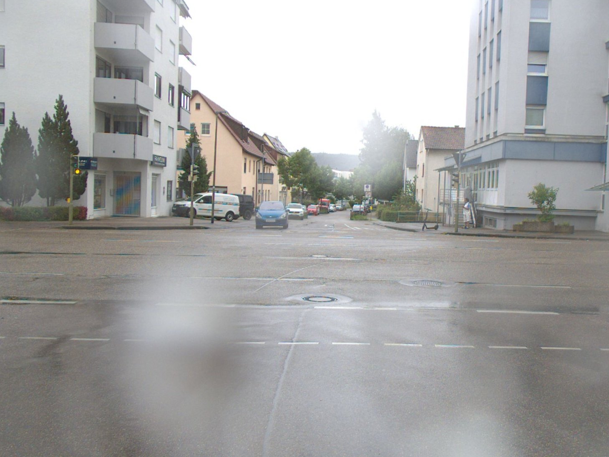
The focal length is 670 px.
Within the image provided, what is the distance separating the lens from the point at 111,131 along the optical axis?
39536 millimetres

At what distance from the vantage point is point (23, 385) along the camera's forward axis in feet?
21.9

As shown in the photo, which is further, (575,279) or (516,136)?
(516,136)

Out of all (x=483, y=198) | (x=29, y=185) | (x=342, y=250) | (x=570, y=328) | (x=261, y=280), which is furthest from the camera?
(x=483, y=198)

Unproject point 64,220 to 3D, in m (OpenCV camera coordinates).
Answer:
(-11.72, -0.36, 33.79)

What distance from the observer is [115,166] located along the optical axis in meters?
40.1

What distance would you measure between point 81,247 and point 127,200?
708 inches

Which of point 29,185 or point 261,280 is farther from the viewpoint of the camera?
point 29,185

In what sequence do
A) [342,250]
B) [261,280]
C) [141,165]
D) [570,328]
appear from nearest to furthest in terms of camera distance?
[570,328] → [261,280] → [342,250] → [141,165]

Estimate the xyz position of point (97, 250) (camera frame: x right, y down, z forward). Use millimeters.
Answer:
(-6719, 669, 22386)

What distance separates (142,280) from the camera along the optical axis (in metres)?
15.4

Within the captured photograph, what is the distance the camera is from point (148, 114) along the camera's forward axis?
39.4 metres

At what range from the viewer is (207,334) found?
31.9ft

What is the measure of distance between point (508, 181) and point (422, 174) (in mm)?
39644

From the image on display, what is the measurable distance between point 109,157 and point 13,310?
2557cm

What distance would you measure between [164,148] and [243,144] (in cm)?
2440

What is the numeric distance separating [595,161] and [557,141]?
2368 mm

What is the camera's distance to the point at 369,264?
62.1 feet

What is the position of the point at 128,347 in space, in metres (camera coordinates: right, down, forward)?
(-2.24, 1.45, 8.76)

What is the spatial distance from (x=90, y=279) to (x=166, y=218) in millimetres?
25777

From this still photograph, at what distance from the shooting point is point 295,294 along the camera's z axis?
13972mm

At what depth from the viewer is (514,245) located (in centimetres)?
2506

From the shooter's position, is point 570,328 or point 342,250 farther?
point 342,250
